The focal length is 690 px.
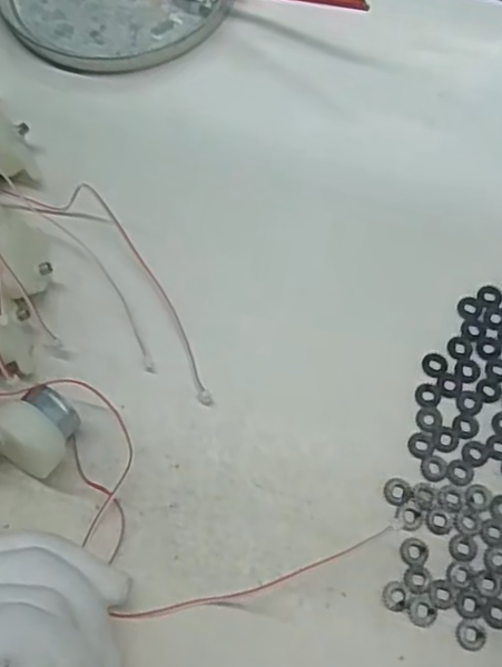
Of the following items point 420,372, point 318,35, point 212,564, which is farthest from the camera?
point 318,35

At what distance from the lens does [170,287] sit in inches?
11.93

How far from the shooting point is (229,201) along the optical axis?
0.322 metres

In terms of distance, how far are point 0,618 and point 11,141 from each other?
0.216m

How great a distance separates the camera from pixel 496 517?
263mm

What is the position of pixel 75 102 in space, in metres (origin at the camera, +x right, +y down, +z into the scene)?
(-0.087, -0.114, 0.345)

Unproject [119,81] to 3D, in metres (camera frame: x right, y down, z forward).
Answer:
(-0.066, -0.126, 0.351)

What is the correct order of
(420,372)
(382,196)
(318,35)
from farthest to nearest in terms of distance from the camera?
(318,35) > (382,196) > (420,372)

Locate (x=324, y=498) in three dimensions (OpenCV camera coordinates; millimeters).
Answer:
(29, 66, 270)

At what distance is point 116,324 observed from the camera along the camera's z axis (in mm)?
299

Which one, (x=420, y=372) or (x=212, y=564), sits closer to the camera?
(x=212, y=564)

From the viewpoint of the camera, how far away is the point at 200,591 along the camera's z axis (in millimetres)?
254

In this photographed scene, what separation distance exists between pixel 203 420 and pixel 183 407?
10 millimetres

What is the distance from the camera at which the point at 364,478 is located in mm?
272

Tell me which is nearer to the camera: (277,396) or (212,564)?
(212,564)

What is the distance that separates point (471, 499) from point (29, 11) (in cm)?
32.7

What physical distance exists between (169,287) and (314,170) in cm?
9.0

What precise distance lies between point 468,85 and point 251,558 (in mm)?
248

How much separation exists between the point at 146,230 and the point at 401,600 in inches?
7.46

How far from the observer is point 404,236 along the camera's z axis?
1.025ft

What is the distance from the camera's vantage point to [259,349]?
0.965ft

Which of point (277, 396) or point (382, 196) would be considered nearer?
point (277, 396)

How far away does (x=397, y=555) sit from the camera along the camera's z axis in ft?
0.851
